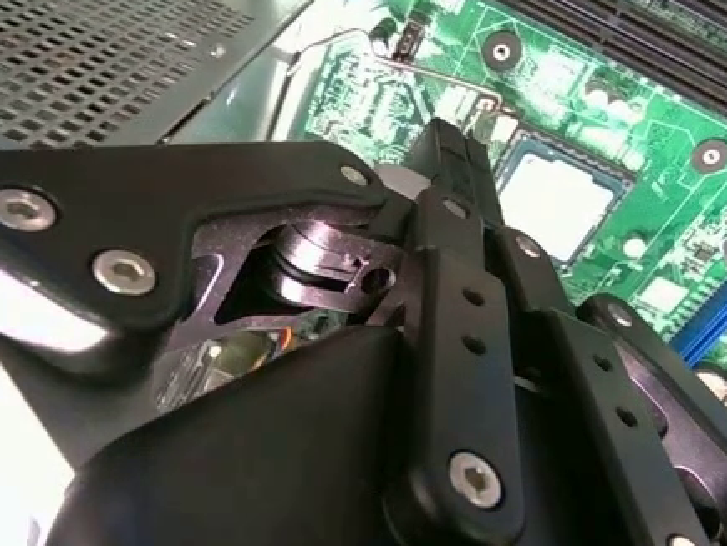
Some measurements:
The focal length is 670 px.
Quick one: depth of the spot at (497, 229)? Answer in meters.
About 0.139 m

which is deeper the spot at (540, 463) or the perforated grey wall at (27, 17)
The perforated grey wall at (27, 17)

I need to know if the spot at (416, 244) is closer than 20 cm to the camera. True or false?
True

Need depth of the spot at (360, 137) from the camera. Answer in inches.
About 8.8 in

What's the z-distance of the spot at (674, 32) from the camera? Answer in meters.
About 0.186 m

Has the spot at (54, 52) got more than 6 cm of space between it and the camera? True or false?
True

